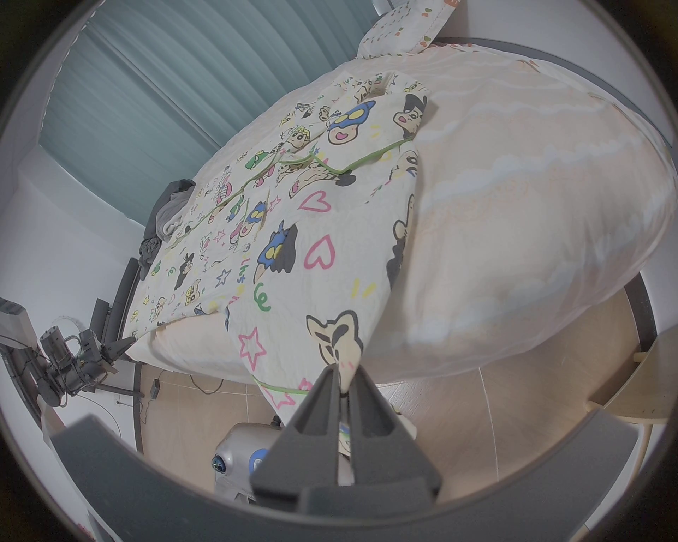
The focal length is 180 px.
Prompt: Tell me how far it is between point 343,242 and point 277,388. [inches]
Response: Roughly 3.8 inches.

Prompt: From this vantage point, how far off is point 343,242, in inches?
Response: Estimated at 4.0 inches.

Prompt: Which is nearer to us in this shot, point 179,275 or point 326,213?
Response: Point 326,213 is in front.

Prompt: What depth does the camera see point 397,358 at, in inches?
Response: Its depth is about 4.0 inches.

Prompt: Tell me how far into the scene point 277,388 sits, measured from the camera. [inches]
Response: I'd say 3.8 inches.

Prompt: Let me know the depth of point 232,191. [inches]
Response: The camera is 11.4 inches from point 232,191.

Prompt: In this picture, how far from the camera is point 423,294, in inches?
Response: The depth is 3.5 inches.

